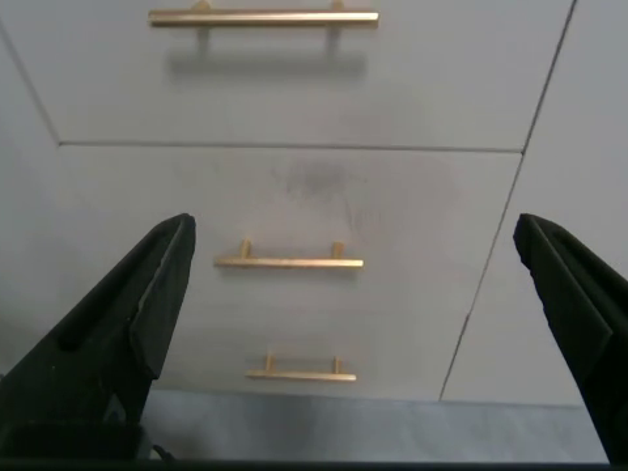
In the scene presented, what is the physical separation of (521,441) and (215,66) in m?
0.722

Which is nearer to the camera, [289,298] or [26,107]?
[26,107]

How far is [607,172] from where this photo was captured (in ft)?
1.215

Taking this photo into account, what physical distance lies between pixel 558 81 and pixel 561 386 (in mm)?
533

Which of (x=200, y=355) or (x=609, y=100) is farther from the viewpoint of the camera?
(x=200, y=355)

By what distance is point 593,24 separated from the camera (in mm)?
285

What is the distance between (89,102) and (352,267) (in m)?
0.277

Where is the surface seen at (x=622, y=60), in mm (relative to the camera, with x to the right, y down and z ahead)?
(225, -127, 302)

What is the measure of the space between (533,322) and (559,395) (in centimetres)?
23.0

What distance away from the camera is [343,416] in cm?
73.9

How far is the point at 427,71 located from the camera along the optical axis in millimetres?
315

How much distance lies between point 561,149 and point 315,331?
35.9cm

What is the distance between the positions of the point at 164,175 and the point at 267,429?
52.0 centimetres

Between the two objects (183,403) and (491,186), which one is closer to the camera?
(491,186)

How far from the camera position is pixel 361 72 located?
0.318 meters

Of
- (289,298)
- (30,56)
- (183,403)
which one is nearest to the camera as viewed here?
(30,56)

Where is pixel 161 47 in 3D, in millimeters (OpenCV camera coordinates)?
(-110, -136, 311)

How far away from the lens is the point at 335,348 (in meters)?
0.596

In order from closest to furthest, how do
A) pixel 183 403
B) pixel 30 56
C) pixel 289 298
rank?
pixel 30 56, pixel 289 298, pixel 183 403

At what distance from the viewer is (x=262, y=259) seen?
44.4 cm

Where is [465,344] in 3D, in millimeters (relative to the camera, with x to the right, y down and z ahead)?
(206, 149, 576)

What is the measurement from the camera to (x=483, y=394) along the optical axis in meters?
0.678

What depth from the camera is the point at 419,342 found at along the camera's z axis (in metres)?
0.573
